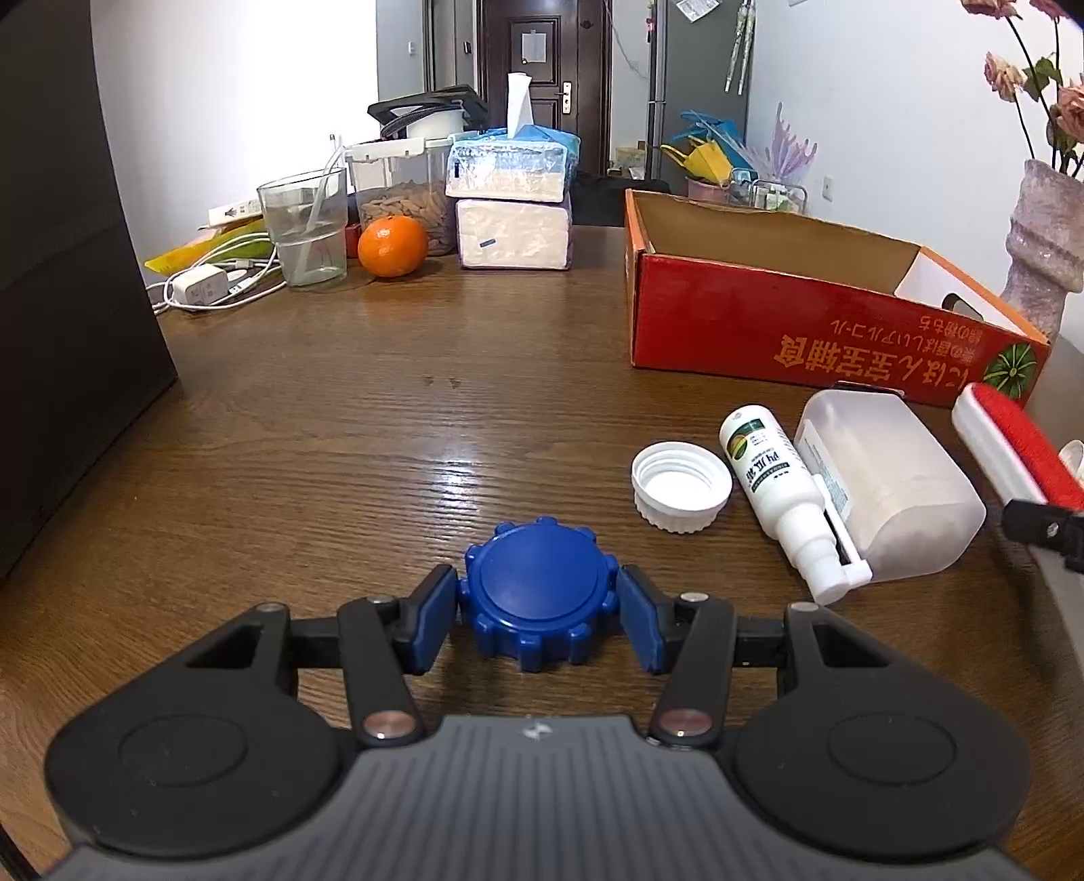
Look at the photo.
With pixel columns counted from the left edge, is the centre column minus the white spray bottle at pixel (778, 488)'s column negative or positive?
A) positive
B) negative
B)
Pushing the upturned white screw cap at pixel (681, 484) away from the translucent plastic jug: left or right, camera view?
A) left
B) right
A)
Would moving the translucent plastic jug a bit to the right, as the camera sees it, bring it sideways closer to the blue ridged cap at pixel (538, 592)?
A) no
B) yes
A)
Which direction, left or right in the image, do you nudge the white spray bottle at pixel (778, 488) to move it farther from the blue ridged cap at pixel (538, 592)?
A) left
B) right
B)
